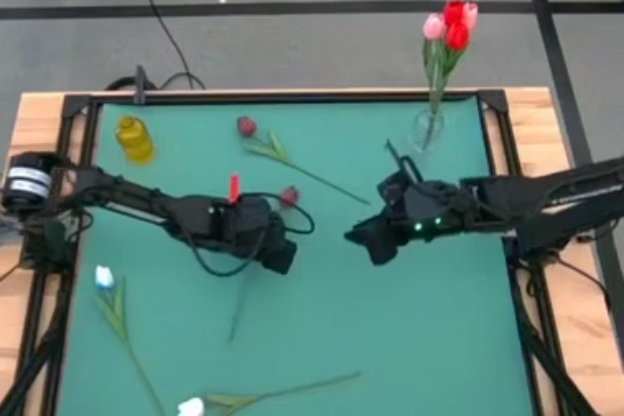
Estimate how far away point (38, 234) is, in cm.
83.6
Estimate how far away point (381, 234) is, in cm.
77.6
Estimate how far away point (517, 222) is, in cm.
73.7
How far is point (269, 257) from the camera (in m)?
0.93
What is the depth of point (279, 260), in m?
0.92
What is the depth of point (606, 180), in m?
0.70
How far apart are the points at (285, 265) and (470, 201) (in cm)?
33.3
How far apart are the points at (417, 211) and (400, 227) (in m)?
0.10
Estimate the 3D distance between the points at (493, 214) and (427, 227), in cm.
10.1
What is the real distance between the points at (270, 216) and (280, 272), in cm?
13.5
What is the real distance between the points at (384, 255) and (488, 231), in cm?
15.0
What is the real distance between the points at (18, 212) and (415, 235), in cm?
57.1
